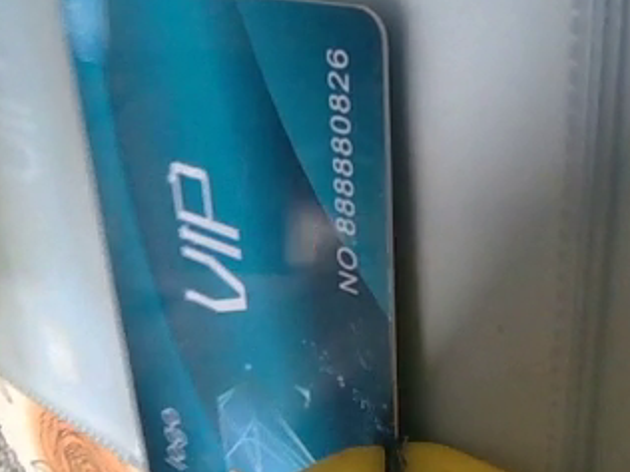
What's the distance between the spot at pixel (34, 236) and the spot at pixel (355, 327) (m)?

Around 0.073 m

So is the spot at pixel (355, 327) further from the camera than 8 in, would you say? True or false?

False

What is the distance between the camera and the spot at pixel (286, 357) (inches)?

Around 3.8 in

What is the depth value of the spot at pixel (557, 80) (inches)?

Around 2.6 in

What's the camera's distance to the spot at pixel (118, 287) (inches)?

Around 4.8 in

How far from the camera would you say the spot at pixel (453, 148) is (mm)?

Around 74 mm

